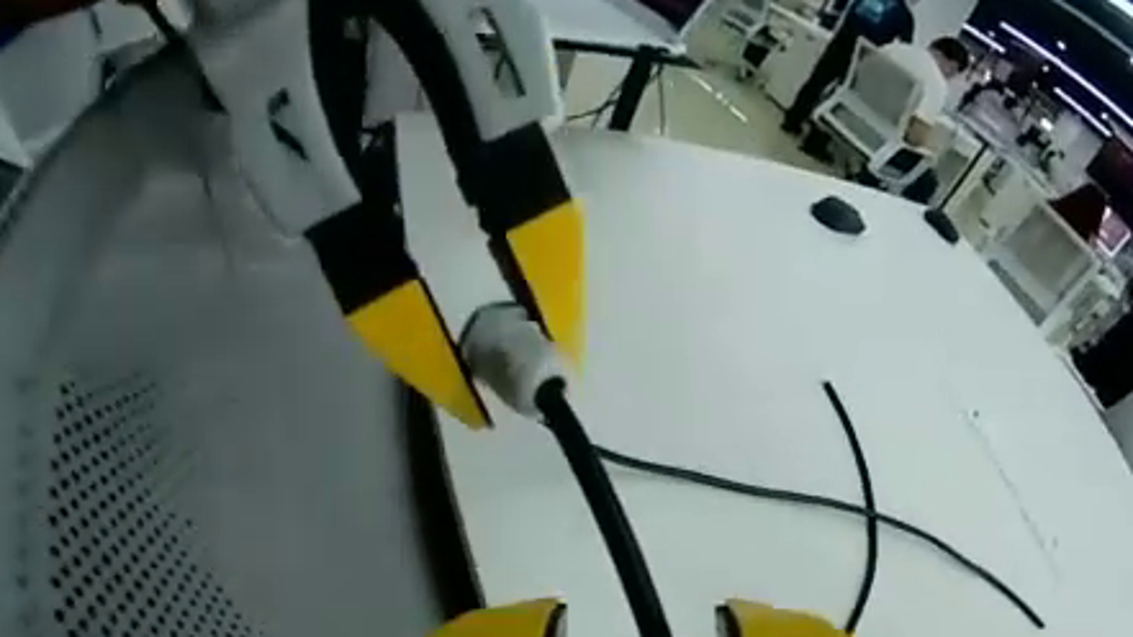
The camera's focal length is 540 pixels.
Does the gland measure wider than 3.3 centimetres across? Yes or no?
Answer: no
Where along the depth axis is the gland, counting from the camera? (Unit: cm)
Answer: 12.3 centimetres
